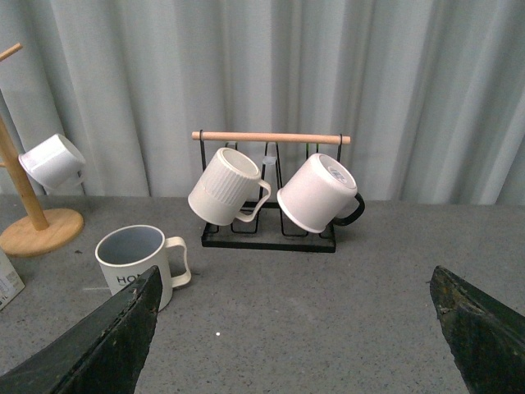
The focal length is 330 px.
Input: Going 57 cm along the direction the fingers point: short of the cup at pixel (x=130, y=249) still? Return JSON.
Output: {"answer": false}
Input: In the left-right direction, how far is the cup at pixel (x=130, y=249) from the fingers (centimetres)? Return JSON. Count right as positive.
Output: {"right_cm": -18.9}
